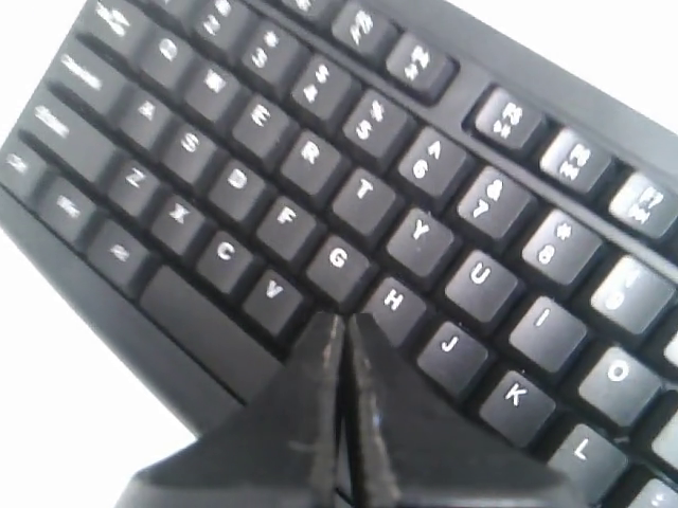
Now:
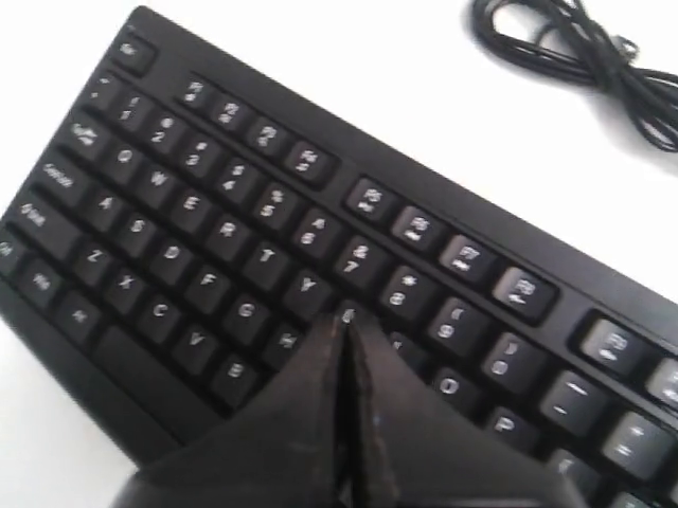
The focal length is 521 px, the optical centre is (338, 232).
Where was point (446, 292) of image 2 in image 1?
[614, 251]
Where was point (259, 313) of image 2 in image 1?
[354, 263]
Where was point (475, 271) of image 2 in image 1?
[657, 222]
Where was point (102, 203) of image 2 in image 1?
[142, 111]
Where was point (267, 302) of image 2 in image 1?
[365, 248]
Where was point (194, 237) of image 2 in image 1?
[266, 161]
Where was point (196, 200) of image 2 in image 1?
[267, 112]
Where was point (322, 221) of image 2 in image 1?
[438, 147]
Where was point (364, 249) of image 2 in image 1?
[499, 187]
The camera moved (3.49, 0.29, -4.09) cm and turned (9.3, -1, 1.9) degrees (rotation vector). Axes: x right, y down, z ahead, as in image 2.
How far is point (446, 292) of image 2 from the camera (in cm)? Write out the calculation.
Match in image 1: (614, 251)
Lens distortion: small
Without the rotation = (614, 251) rotated by (-9.3, 1, -1.9) degrees = (633, 328)
Shift in x = 633 − 446 = 187 px
Pixels from centre = 633 − 338 = 295 px
Depth = (focal length × move right − pixels from centre × move ahead) ÷ shift = (521 × 3.49 − 295 × (-4.09)) ÷ 187 = (1818.29 − (-1206.55)) ÷ 187 = 3024.84 ÷ 187 = 16.2 cm
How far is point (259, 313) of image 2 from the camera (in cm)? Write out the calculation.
Match in image 1: (354, 263)
Lens distortion: small
Without the rotation = (354, 263) rotated by (-9.3, 1, -1.9) degrees = (366, 349)
Shift in x = 366 − 259 = 107 px
Pixels from centre = 366 − 338 = 28 px
Depth = (focal length × move right − pixels from centre × move ahead) ÷ shift = (521 × 3.49 − 28 × (-4.09)) ÷ 107 = (1818.29 − (-114.52)) ÷ 107 = 1932.81 ÷ 107 = 18.1 cm
